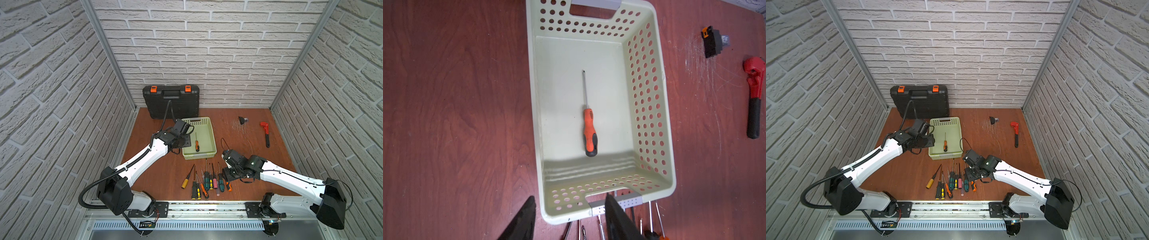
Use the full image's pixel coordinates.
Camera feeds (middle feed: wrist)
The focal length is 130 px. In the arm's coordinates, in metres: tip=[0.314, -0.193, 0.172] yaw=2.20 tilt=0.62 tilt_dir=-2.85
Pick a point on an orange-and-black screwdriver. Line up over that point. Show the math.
Orange-and-black screwdriver: at (589, 133)
Where the gripper would land: (550, 163)
Gap right in the picture ~ 0.069 m
Gap up in the picture ~ 0.050 m
Picture right, in the arm's axes = (cos(yaw), sin(yaw)) = (cos(2.20), sin(2.20)) = (-0.589, 0.808)
Picture up, in the arm's axes = (-sin(yaw), cos(yaw)) = (-0.808, -0.589)
Move = gap right * picture right + gap up * picture up = 0.069 * (-0.589, 0.808) + 0.050 * (-0.808, -0.589) = (-0.081, 0.026) m
New position = tip + move = (0.314, -0.193) + (-0.081, 0.026) = (0.233, -0.167) m
Length of the move = sqrt((-0.081)**2 + 0.026**2) = 0.085 m
Lined up already (within 0.02 m)? 0.085 >= 0.02, so no
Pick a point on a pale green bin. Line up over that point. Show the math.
Pale green bin: at (646, 93)
Where the gripper would land: (550, 163)
Gap right in the picture ~ 0.175 m
Gap up in the picture ~ 0.121 m
Picture right, in the arm's axes = (cos(yaw), sin(yaw)) = (cos(2.20), sin(2.20)) = (-0.589, 0.808)
Picture up, in the arm's axes = (-sin(yaw), cos(yaw)) = (-0.808, -0.589)
Move = gap right * picture right + gap up * picture up = 0.175 * (-0.589, 0.808) + 0.121 * (-0.808, -0.589) = (-0.201, 0.070) m
New position = tip + move = (0.314, -0.193) + (-0.201, 0.070) = (0.113, -0.123) m
Length of the move = sqrt((-0.201)**2 + 0.070**2) = 0.213 m
Lined up already (within 0.02 m)? 0.213 >= 0.02, so no
